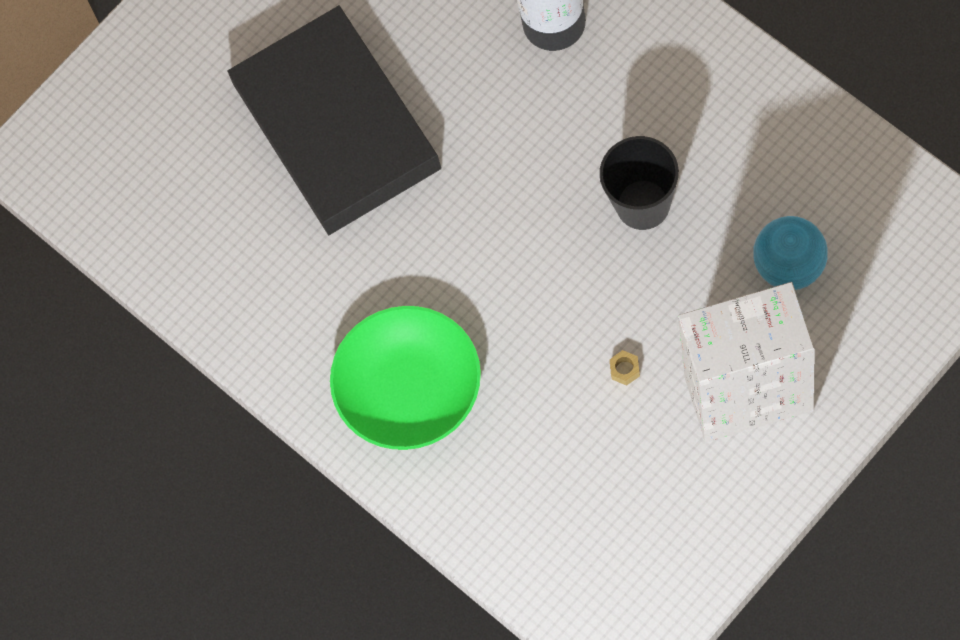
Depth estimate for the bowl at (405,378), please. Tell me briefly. About 2.74 meters from the camera.
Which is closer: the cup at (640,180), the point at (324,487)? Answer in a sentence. It's the cup at (640,180).
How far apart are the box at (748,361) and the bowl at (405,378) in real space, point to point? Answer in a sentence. They're about 0.36 meters apart.
